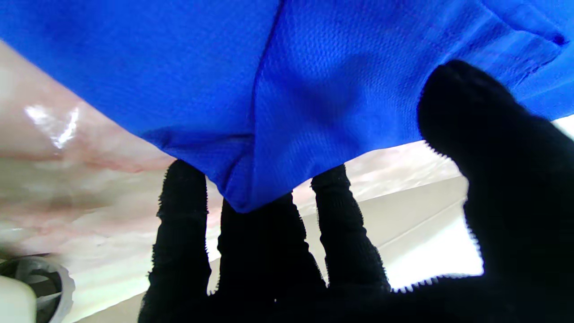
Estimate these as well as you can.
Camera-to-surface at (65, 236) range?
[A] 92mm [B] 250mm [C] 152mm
C
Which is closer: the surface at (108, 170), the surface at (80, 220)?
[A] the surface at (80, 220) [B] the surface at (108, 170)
B
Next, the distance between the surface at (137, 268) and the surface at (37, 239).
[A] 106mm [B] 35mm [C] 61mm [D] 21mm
A
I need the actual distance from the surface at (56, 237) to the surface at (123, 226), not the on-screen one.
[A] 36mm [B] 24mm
A
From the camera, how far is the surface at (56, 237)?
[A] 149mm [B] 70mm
A
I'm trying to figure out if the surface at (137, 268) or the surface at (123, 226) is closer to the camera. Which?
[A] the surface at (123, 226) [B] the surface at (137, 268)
A
